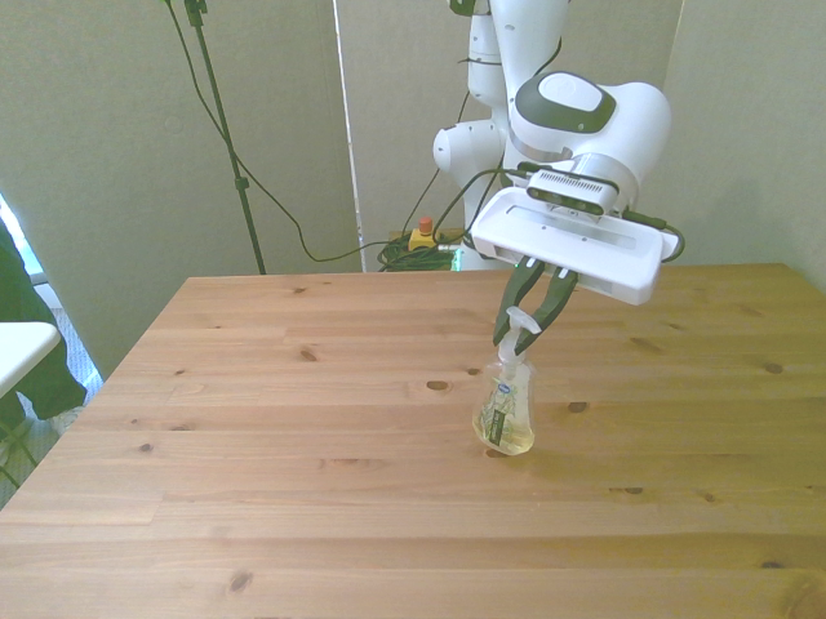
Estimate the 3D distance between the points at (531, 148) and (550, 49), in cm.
21.3
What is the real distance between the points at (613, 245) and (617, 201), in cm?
5.1
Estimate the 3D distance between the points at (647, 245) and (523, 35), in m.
0.368
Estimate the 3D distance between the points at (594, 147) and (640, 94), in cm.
8.8
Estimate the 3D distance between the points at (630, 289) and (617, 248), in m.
0.045
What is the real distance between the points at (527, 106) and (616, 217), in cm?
15.9
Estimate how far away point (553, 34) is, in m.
0.685
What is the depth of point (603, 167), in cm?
52.3
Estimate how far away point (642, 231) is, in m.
0.498
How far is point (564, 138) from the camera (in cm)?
55.5
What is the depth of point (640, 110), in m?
0.548
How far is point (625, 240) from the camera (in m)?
0.502
